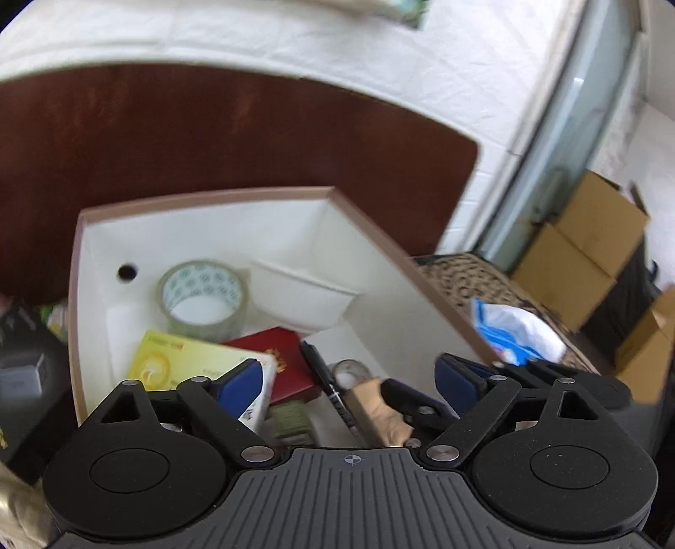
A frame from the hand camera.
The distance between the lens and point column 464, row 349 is 0.248 metres.
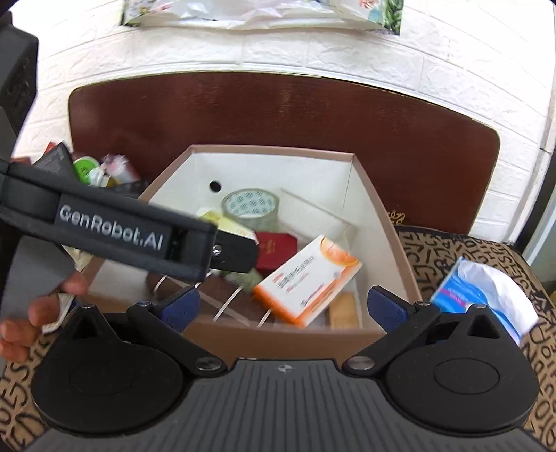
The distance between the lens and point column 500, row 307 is 0.211 metres.
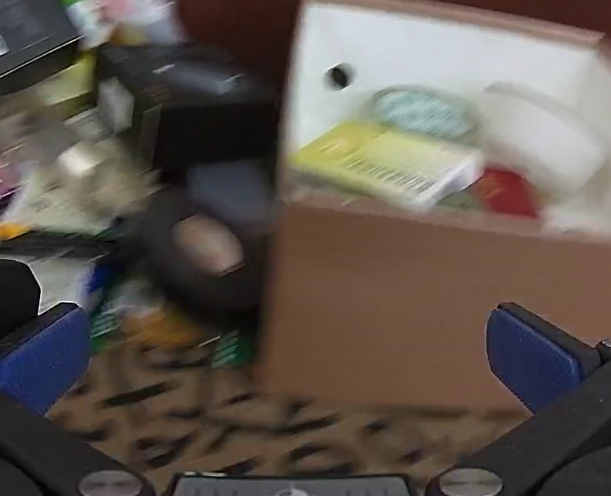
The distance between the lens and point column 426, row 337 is 0.265 metres.
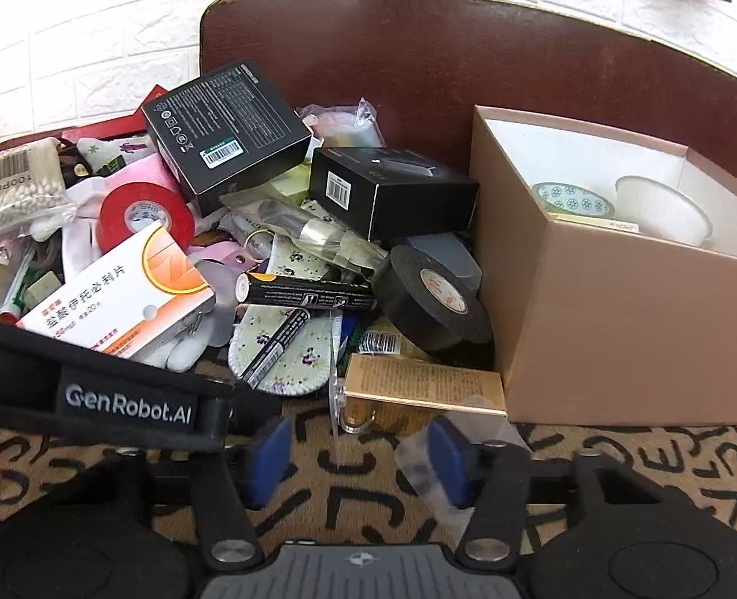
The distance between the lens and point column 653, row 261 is 0.157 metres.
